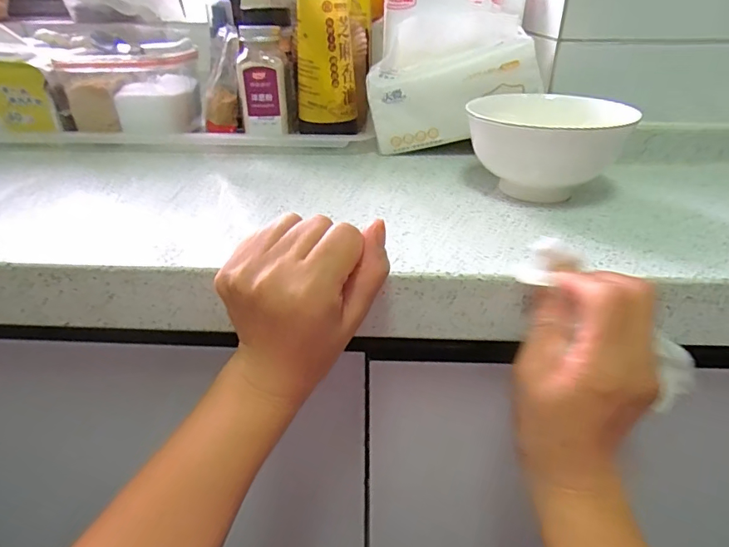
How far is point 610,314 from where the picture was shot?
23.8 centimetres

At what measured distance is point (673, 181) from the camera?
42.6 cm

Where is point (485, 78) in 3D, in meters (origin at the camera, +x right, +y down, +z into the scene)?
(0.113, -0.182, 0.446)

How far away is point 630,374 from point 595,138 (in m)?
0.19

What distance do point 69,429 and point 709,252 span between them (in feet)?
2.39

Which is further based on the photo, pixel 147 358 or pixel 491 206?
pixel 147 358

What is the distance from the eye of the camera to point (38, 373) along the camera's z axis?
1.857ft

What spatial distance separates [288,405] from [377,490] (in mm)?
219

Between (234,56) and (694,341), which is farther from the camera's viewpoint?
(234,56)

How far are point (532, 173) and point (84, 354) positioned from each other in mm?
565

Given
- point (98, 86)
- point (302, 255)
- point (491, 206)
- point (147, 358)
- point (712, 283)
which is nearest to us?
point (302, 255)

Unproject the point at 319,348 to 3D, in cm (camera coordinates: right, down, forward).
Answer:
(-2.4, 4.1, 26.0)

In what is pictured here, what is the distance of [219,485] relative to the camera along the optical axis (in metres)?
0.26

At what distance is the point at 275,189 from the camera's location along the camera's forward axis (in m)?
0.42

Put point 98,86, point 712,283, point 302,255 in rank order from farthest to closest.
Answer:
point 98,86
point 712,283
point 302,255

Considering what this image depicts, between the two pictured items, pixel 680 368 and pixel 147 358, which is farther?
pixel 147 358

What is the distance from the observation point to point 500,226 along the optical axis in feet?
1.13

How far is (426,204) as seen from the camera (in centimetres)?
38.3

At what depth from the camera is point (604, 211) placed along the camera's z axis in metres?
0.37

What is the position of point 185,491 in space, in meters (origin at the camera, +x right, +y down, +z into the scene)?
(-0.094, 0.115, 0.251)

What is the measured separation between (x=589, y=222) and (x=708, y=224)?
0.09 m

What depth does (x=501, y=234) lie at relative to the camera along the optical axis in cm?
33.1

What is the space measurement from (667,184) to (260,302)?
1.239 ft
